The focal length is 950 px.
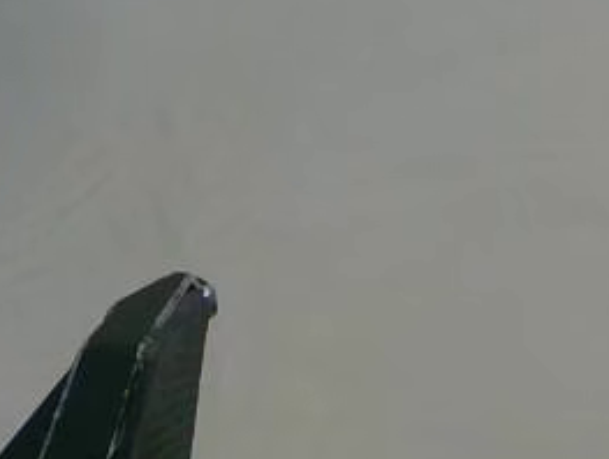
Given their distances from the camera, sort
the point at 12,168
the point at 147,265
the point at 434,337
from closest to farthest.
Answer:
the point at 434,337, the point at 147,265, the point at 12,168

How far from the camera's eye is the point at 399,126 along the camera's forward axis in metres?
0.528

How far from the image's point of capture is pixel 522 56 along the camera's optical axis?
0.547m

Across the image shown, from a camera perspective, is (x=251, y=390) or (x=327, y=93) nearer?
(x=251, y=390)

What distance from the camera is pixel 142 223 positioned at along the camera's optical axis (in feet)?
1.697

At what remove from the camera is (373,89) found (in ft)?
1.803

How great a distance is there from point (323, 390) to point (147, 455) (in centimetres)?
35.9

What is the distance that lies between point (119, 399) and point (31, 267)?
0.451 meters

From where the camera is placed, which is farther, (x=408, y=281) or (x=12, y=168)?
(x=12, y=168)

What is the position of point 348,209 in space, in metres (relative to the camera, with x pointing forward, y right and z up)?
(0.498, 0.024, 0.010)

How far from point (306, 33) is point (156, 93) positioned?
9.9 cm

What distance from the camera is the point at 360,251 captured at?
480 mm

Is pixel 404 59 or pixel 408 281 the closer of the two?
pixel 408 281

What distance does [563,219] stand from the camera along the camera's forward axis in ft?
1.548

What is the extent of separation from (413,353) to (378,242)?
67 millimetres

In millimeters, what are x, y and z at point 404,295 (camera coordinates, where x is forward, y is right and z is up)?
(460, 49, -32)

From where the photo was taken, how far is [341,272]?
18.69 inches

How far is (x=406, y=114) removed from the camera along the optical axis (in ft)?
1.750

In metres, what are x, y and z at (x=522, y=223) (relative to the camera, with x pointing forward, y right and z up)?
(0.475, 0.110, 0.003)

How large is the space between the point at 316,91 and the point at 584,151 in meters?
0.158

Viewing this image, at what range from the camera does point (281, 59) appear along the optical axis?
1.895 ft

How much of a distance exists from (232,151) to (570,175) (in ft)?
0.606

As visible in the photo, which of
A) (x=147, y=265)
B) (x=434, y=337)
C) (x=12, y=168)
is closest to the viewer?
(x=434, y=337)
